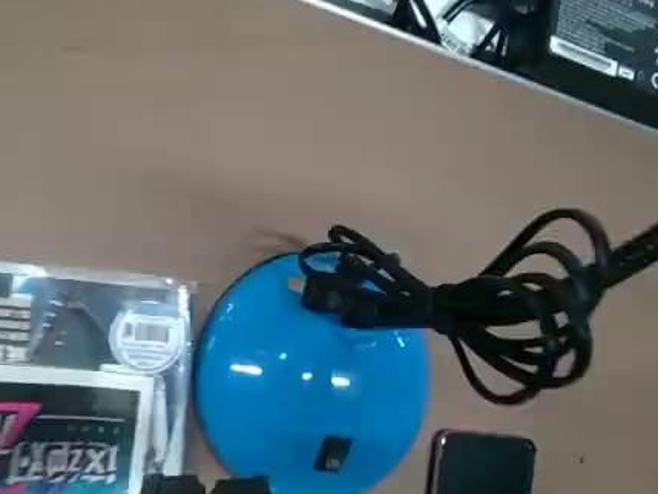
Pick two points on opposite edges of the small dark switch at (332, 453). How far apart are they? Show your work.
Physical size ≈ 1.9 cm
Edge pixels: (325, 472), (339, 438)
Size in the image = √((339 − 325)² + (472 − 438)²) = 37 px
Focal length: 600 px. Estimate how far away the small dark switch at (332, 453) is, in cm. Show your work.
Depth = focal length × physical size / size in the image = 600 × 1.9 / 37 = 30.8 cm
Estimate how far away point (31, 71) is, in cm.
28.1
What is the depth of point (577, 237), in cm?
39.8
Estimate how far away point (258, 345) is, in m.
0.30
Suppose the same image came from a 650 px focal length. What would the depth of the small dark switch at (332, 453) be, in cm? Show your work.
Depth = focal length × physical size / size in the image = 650 × 1.9 / 37 = 33.4 cm
